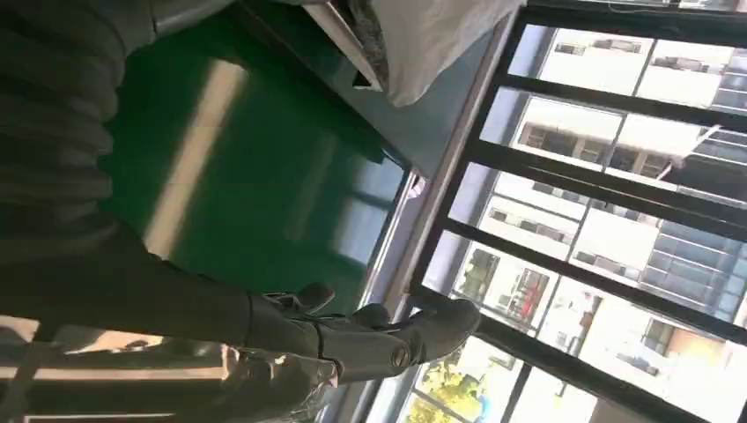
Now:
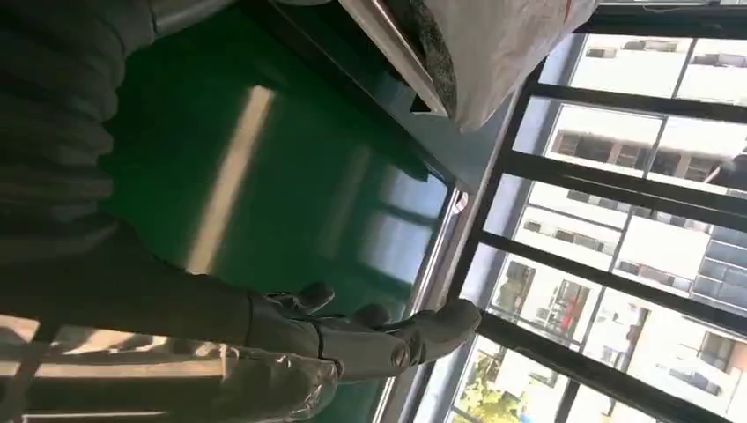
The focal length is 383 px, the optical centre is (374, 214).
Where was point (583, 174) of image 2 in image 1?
[547, 166]
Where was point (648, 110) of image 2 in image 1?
[610, 107]
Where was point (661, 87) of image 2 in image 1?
[623, 86]
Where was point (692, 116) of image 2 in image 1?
[650, 115]
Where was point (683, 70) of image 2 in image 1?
[643, 71]
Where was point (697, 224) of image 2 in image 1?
[648, 218]
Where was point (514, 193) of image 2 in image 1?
[480, 182]
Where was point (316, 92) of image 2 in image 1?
[252, 60]
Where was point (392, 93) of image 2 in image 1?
[334, 67]
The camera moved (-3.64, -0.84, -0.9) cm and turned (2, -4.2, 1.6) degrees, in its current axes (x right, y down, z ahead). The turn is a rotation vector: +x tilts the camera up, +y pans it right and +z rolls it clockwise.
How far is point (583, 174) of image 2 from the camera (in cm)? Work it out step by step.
In image 1: (547, 166)
Lens distortion: small
With the camera's turn undone = (547, 166) rotated by (-2, 4.2, -1.6) degrees = (580, 173)
Shift in x = 580 - 583 = -3 px, too small to triangulate
Depth: about 316.8 cm
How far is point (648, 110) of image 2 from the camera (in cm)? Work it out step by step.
In image 1: (610, 107)
Lens distortion: small
With the camera's turn undone = (610, 107) rotated by (-2, 4.2, -1.6) degrees = (645, 109)
Shift in x = 645 - 648 = -3 px, too small to triangulate
Depth: about 313.0 cm
